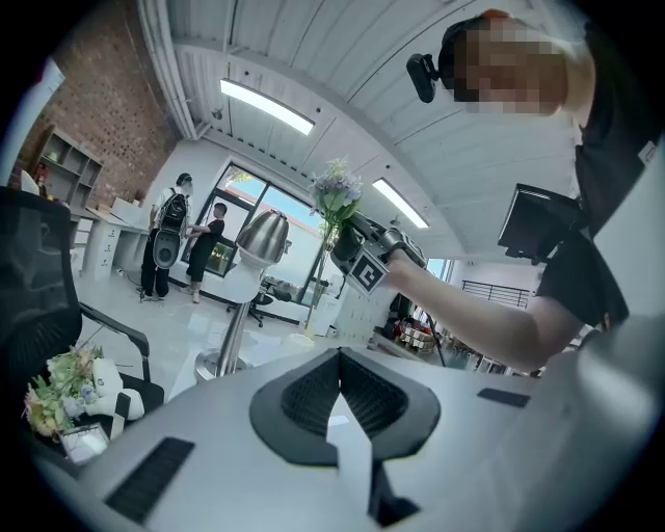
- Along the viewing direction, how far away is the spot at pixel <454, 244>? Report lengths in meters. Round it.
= 2.9
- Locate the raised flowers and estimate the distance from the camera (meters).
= <338, 192>, 0.3 m
